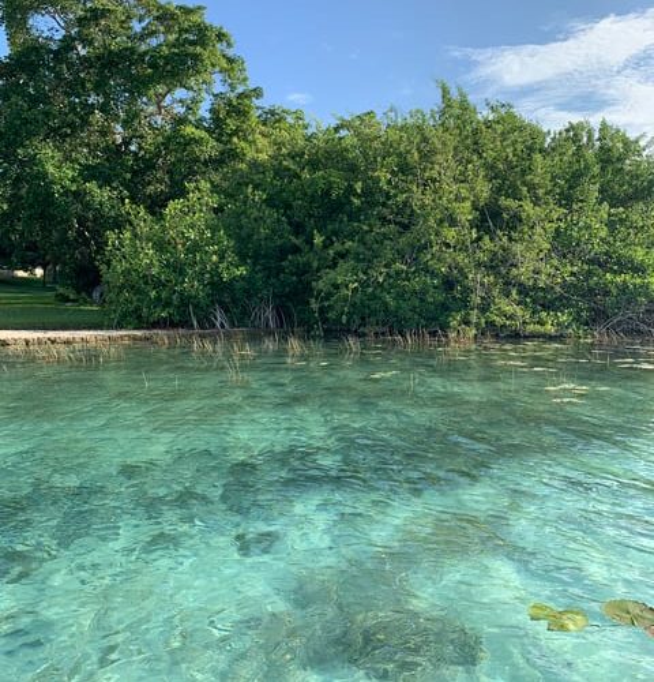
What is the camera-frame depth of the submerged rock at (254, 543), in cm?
547.3
